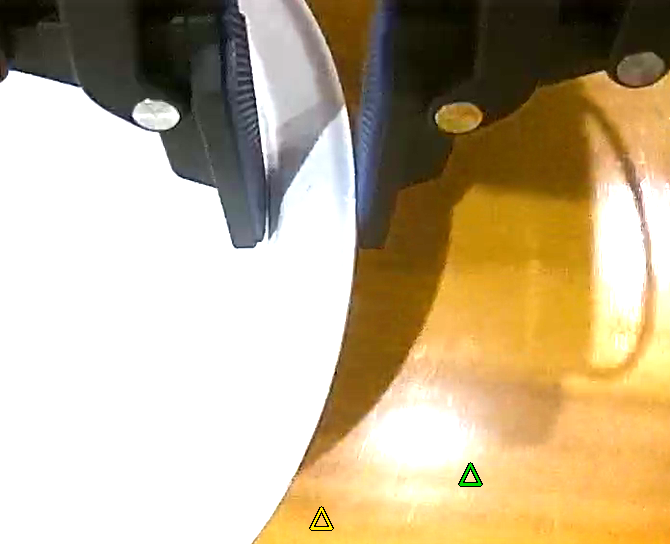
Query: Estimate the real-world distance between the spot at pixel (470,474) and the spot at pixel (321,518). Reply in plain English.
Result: That's roughly 0.059 metres.
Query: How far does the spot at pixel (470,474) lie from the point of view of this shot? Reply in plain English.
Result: 0.191 metres or so.
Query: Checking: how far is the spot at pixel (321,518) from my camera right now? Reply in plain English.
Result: Approximately 0.206 metres.
